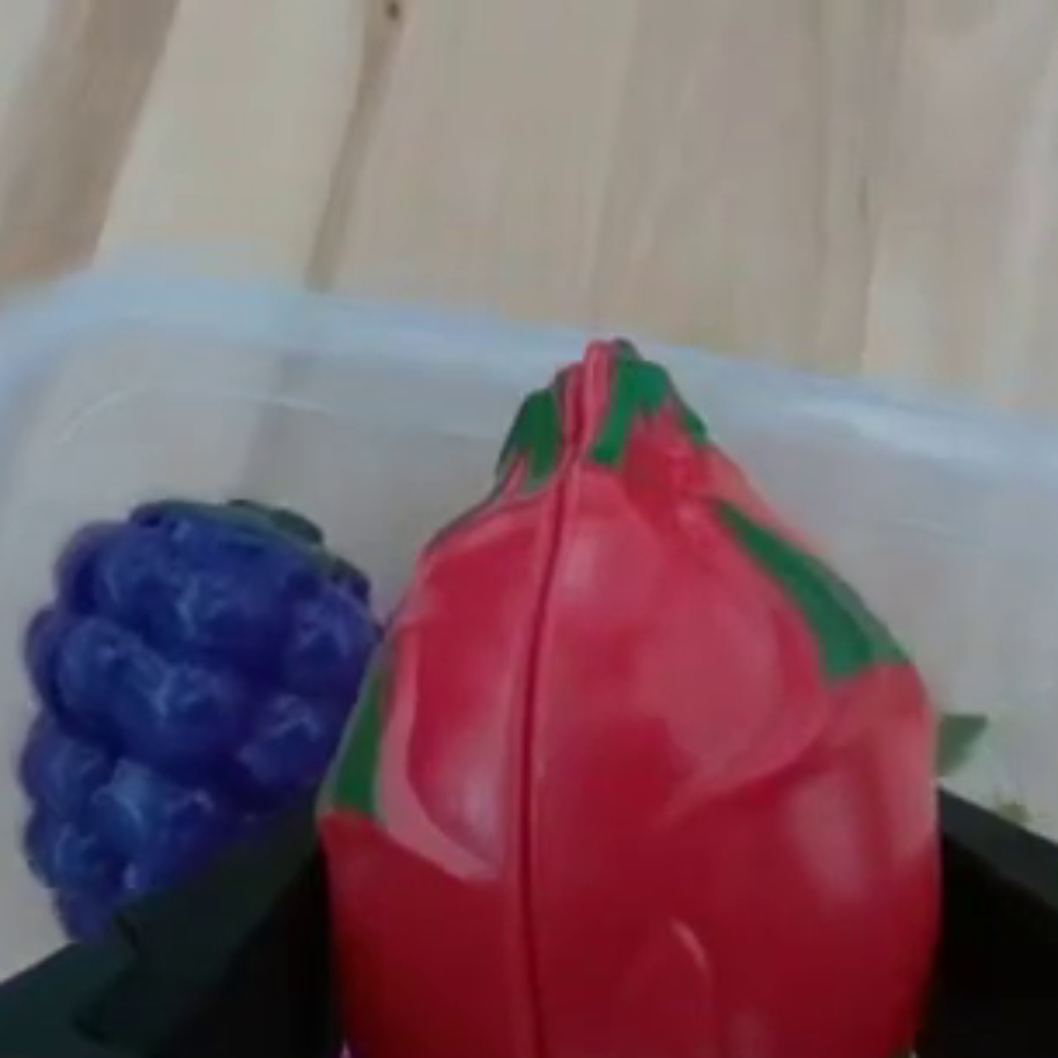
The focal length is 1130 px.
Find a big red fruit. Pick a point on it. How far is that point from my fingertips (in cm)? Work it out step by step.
Where the fingertips would meet: at (611, 821), depth ~ 10.9 cm
Big red fruit: at (629, 830), depth ~ 6.9 cm
Forward = object depth - fingertip depth = 6.9 - 10.9 = -4.0 cm
Right of the fingertips ~ -0.3 cm
Down from the fingertips ~ -0.6 cm
Straight-line distance = sqrt(forward**2 + right**2 + down**2) = sqrt((-4.0)**2 + (-0.3)**2 + (-0.6)**2) = 4.1 cm
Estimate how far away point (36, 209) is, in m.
0.21
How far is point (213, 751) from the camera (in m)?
0.14
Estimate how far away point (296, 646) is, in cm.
13.8
